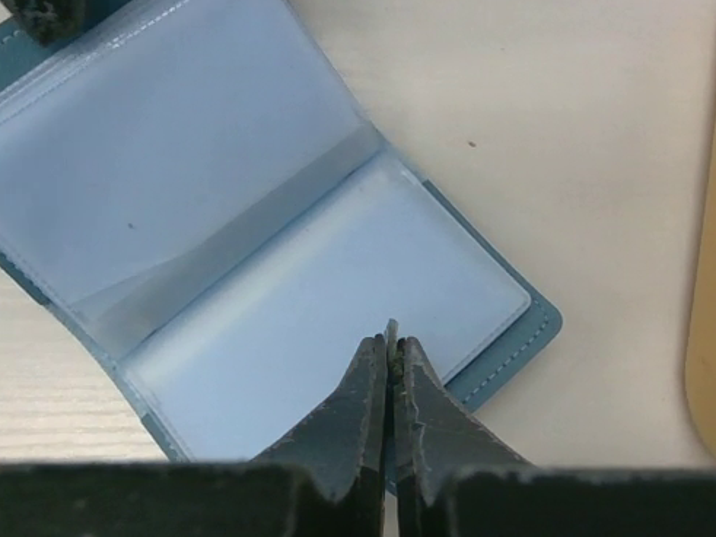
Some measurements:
Query: Where along the depth axis is the surface at (633, 215), counting from the camera?
Result: 0.20 m
Query: The surface at (457, 451) — depth?
Result: 0.08 m
Query: Camera-wise, the surface at (187, 250) or the surface at (670, 101), which is closer?
Result: the surface at (187, 250)
Query: Okay, the surface at (541, 355) versus the surface at (64, 304): which one's closer to the camera?
Result: the surface at (64, 304)
